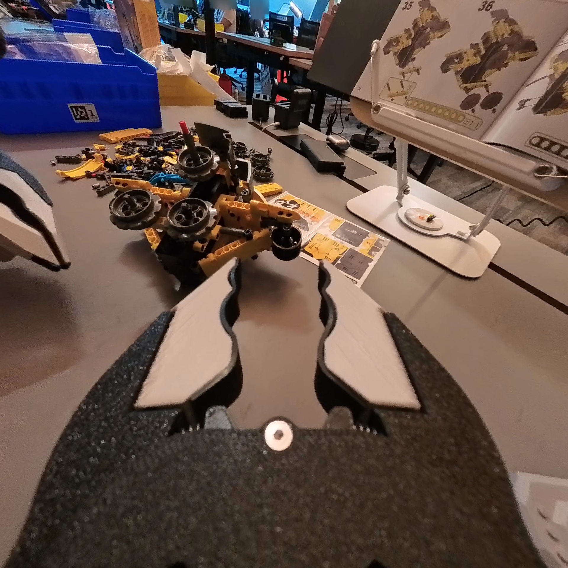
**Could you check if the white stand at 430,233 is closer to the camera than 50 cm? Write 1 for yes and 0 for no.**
1

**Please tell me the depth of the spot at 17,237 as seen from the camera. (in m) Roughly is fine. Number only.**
0.16

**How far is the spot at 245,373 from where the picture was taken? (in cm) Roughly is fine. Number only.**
20

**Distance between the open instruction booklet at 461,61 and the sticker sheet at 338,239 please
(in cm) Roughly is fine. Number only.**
22

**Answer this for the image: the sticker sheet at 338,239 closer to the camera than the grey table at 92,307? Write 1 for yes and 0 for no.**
0

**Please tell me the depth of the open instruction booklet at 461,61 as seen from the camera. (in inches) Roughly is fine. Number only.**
10

